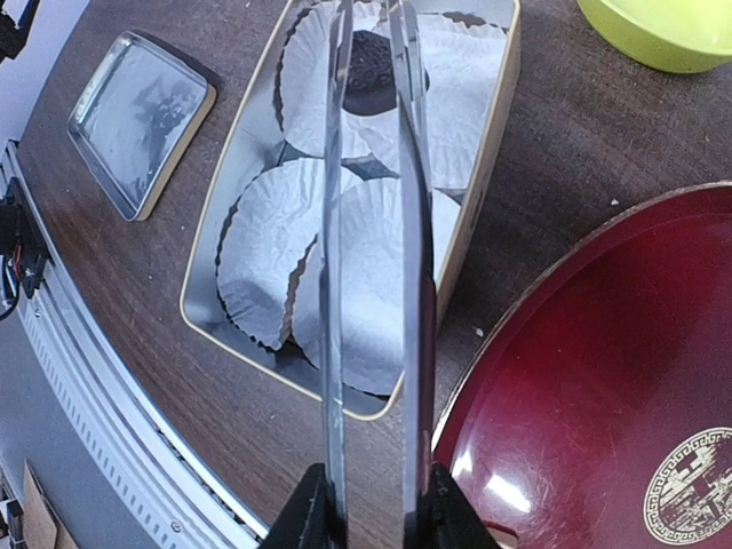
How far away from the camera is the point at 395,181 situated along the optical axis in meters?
0.181

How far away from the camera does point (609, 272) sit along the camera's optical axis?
0.501 feet

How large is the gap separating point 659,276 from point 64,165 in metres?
0.508

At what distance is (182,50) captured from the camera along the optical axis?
25.9 cm

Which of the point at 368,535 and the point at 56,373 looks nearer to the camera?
the point at 368,535

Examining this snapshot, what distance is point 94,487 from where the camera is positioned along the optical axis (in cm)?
27.9

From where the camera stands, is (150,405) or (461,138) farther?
(150,405)

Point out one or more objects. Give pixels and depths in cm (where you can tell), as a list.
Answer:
- paper cup (303, 80): 19.6 cm
- tin (491, 160)
- dark chocolate (372, 86)
- red tray (595, 344): 15.4 cm

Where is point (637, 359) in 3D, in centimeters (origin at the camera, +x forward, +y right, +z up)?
(14.6, 12.2, -4.0)

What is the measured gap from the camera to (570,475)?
0.153 metres

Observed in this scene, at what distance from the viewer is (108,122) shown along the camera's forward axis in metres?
0.284

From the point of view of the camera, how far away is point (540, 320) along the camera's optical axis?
163 mm

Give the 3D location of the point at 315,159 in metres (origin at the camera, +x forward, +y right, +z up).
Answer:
(0.192, -0.029, 0.057)

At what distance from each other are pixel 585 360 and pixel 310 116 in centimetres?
18.7

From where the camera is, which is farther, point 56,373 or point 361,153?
point 56,373

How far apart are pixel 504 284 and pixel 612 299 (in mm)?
52

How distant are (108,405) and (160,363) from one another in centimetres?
9.4

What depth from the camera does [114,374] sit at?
0.872ft
